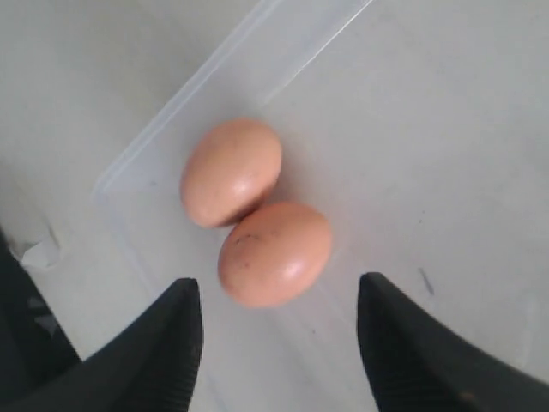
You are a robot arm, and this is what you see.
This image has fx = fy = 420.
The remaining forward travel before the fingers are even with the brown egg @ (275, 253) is 0.052m.
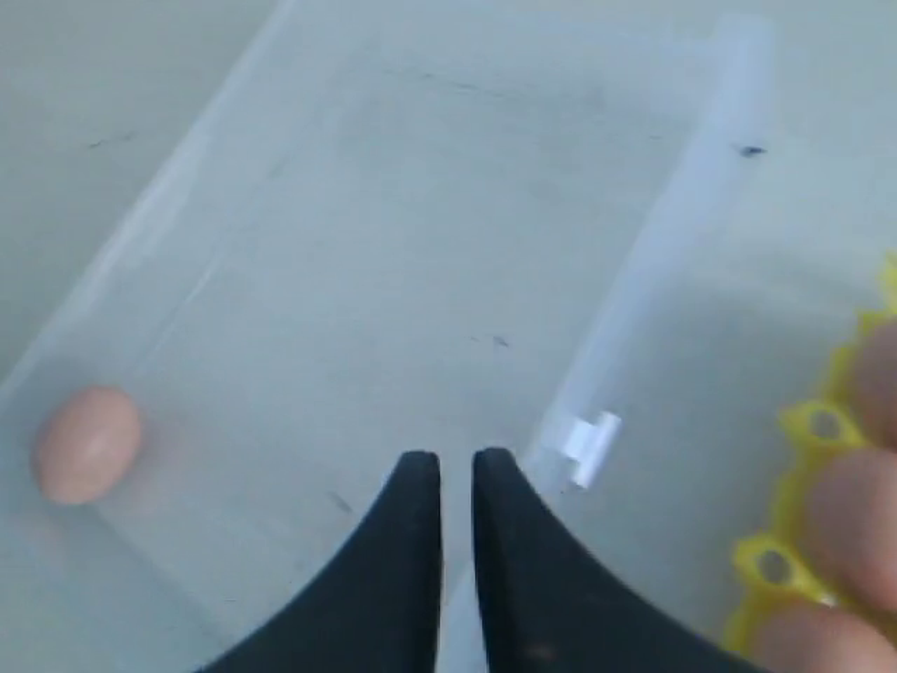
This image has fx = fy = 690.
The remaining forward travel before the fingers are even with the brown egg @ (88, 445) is 0.167m.
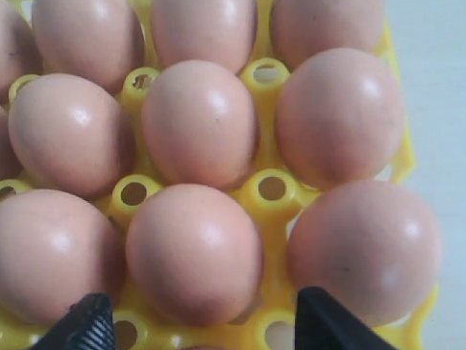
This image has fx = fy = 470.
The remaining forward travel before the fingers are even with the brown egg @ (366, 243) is 0.009m.
